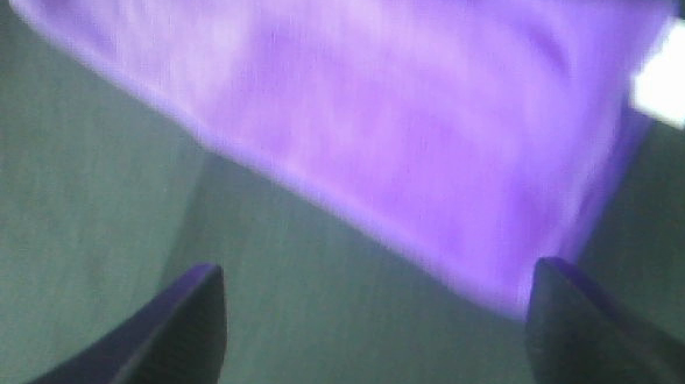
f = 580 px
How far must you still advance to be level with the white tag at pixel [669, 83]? 9.7 cm.
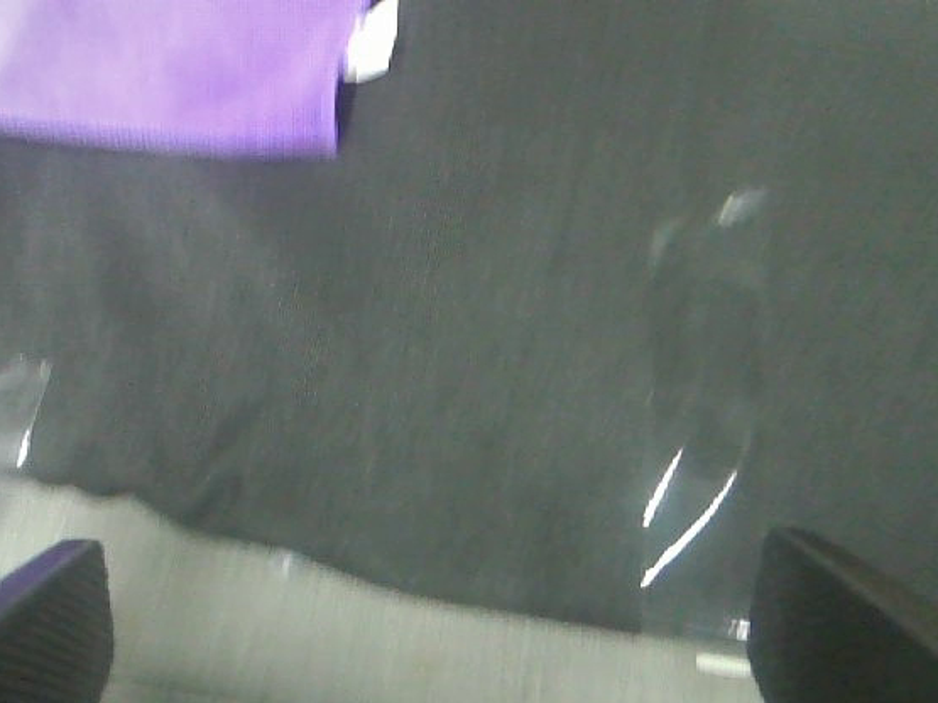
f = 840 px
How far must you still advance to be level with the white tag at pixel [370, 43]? 33.3 cm.
